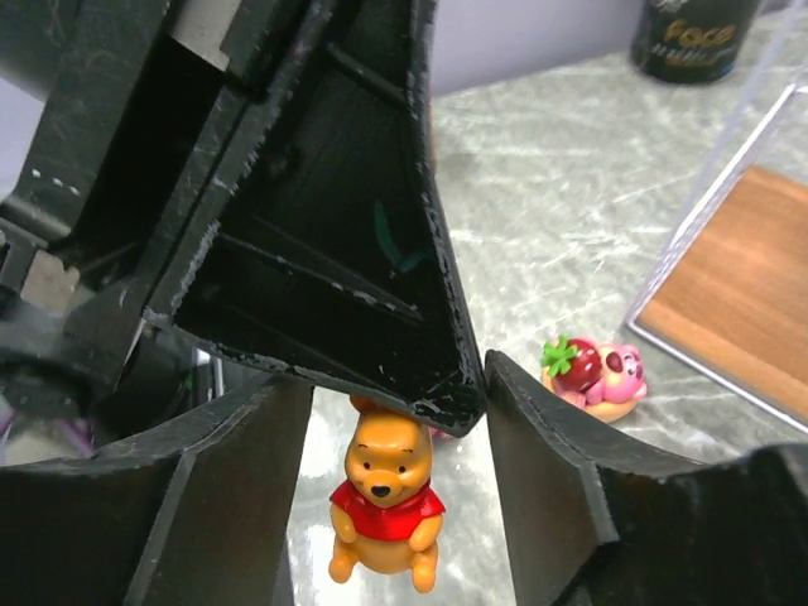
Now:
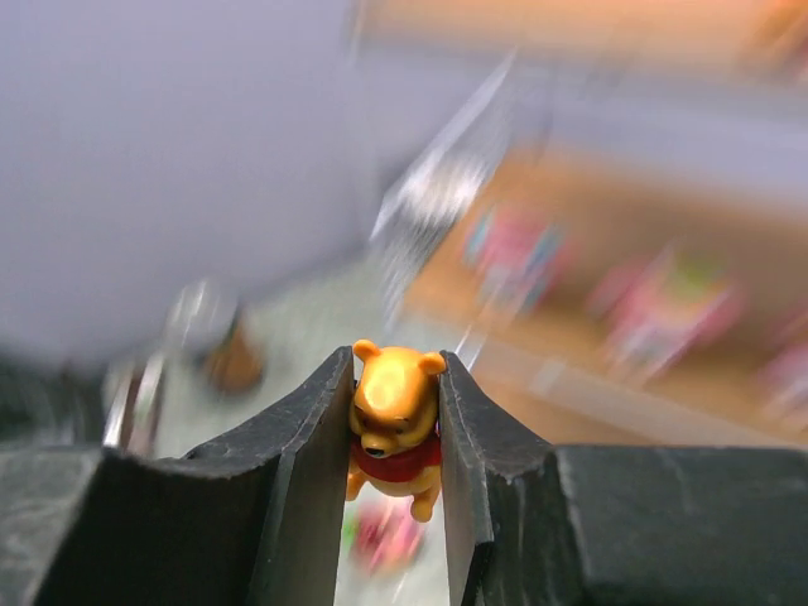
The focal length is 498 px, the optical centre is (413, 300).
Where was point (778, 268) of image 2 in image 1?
out of view
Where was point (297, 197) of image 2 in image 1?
out of view
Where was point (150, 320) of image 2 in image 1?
hidden
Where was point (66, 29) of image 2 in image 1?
out of view
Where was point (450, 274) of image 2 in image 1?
out of view
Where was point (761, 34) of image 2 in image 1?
out of view
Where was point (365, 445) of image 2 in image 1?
moved
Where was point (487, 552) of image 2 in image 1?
on the gripper
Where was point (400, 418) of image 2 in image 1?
moved
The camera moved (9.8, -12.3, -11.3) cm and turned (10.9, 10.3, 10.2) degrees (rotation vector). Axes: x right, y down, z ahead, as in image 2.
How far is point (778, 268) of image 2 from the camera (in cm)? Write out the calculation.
Match in image 1: out of view, so can't triangulate
Depth ≈ 30.9 cm
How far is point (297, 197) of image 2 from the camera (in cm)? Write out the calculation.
Match in image 1: out of view, so can't triangulate
Depth ≈ 60.7 cm
